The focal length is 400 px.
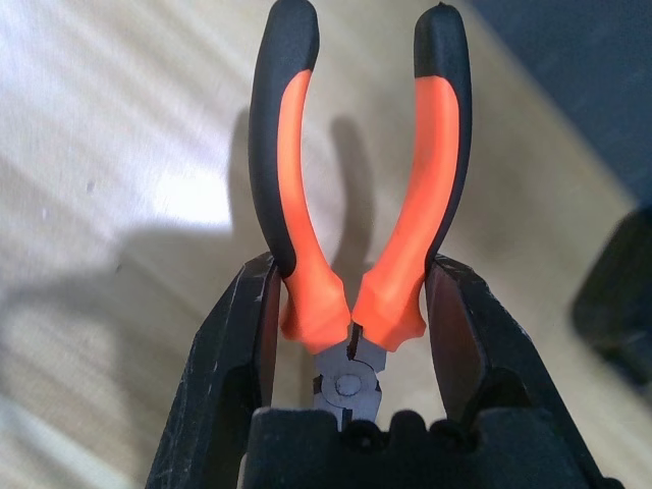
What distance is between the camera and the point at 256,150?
98 millimetres

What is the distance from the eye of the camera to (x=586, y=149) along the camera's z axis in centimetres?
20.1

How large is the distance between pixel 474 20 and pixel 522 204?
0.09 m

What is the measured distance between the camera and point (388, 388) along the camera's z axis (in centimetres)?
16.5

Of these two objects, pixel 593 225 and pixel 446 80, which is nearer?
pixel 446 80

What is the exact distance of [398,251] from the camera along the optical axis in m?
0.11

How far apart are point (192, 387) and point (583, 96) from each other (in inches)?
7.86

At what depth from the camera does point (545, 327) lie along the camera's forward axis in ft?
0.63

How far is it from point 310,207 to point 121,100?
0.263ft

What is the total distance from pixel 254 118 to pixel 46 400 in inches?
4.55

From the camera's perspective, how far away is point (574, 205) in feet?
0.67

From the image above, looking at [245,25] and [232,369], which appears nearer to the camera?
[232,369]

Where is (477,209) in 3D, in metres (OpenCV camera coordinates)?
(0.073, -0.015, 0.186)

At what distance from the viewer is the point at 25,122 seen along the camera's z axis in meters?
0.14

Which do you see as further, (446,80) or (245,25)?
(245,25)

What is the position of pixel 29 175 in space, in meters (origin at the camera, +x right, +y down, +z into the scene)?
(-0.099, -0.023, 0.136)

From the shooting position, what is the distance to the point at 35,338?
0.432 feet
